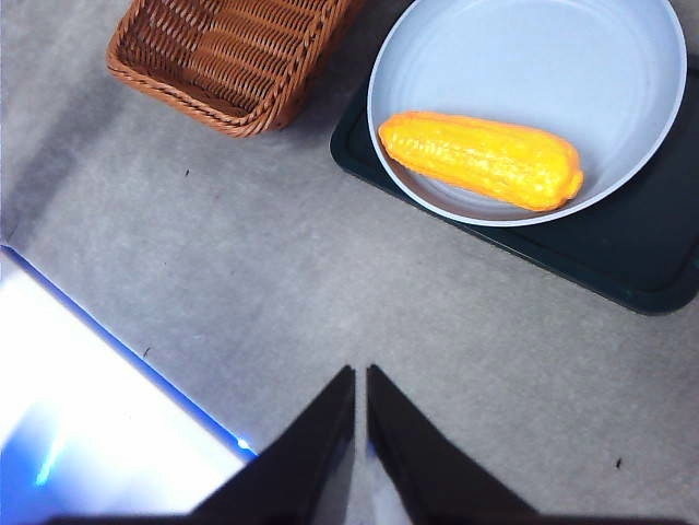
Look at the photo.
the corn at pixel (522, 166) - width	4 cm
